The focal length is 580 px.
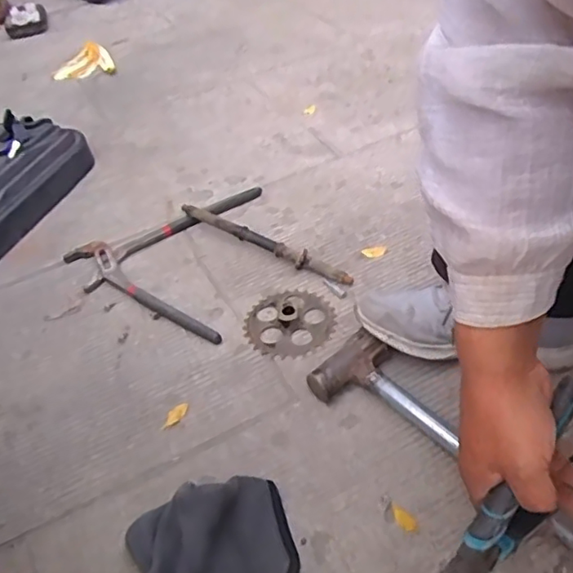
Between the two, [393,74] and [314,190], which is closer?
[314,190]

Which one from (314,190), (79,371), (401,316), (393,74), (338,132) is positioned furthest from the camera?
(393,74)

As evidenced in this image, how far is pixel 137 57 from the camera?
1.358 meters

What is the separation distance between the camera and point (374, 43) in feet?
4.309

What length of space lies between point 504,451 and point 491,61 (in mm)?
225

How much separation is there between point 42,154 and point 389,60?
0.724m

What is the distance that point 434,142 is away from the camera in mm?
350

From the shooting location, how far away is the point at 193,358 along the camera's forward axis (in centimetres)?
67.6

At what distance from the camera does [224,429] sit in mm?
604

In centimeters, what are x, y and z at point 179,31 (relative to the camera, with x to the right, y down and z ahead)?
(-25.9, -61.8, 144.3)

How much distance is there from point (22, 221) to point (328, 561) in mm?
688

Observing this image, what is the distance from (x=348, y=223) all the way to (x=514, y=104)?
52.2 cm

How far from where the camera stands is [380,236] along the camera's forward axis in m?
0.805

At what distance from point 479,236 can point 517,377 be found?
0.306ft

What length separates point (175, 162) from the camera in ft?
3.282

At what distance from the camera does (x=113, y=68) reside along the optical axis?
1331 millimetres

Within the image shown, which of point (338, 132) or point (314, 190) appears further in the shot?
point (338, 132)

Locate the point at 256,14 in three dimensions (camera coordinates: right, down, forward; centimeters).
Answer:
(-7.4, -68.6, 149.2)

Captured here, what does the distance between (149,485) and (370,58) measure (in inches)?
40.93

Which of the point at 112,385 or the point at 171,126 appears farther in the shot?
the point at 171,126

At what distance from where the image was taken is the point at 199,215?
0.858 meters

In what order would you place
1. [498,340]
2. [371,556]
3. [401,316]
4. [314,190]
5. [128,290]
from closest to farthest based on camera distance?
1. [498,340]
2. [371,556]
3. [401,316]
4. [128,290]
5. [314,190]

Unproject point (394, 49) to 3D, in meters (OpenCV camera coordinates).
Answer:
(0.235, -0.514, 1.266)
